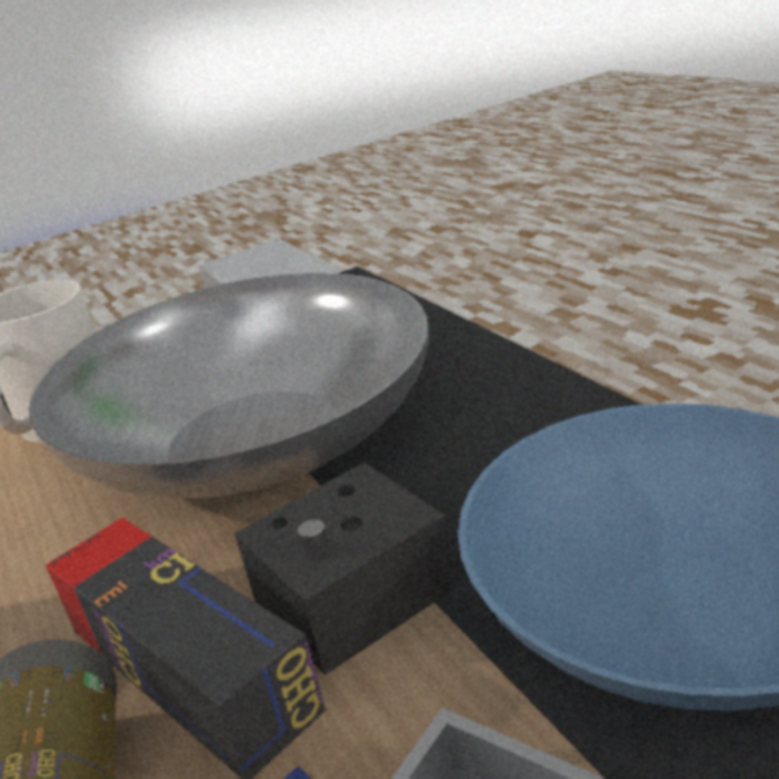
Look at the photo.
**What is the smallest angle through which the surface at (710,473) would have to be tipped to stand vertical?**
Approx. 48 degrees

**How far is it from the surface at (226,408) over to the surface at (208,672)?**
Approx. 0.29 metres

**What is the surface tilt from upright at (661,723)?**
Approx. 90 degrees

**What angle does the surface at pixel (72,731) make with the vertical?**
Approx. 47 degrees

